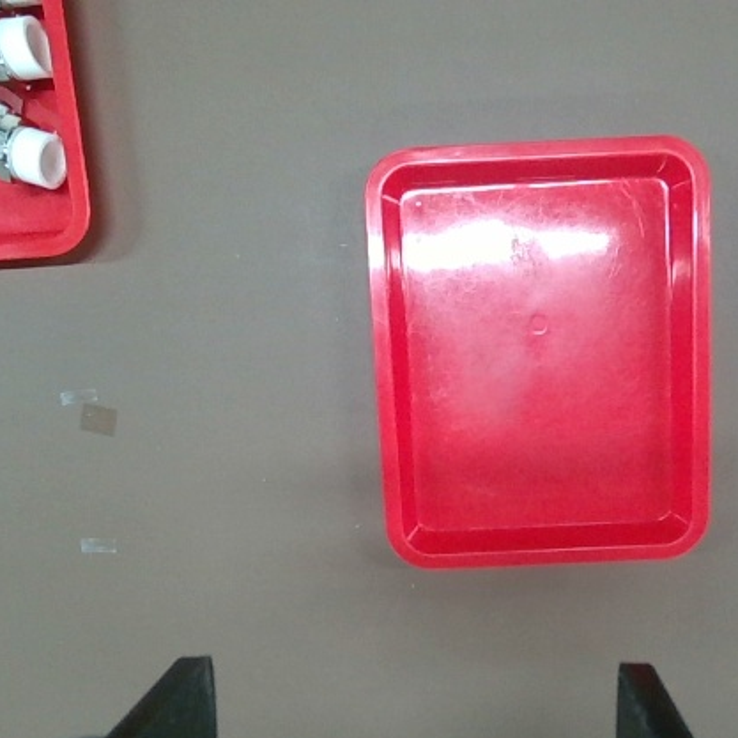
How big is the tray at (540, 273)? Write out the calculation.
Real span: about 32.7 cm
Edges: (535, 144), (555, 561)
Span in pixels = sqrt((555 - 535)^2 + (561 - 144)^2) = 417 px
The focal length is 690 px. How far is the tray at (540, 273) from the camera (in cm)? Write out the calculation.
Depth = focal length * real span / span in pixels = 690 * 32.7 / 417 = 54.1 cm
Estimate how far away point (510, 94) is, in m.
0.537
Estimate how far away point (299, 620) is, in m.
0.604
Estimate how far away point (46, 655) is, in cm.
61.2
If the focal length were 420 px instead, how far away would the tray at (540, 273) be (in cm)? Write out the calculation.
Depth = focal length * real span / span in pixels = 420 * 32.7 / 417 = 32.9 cm
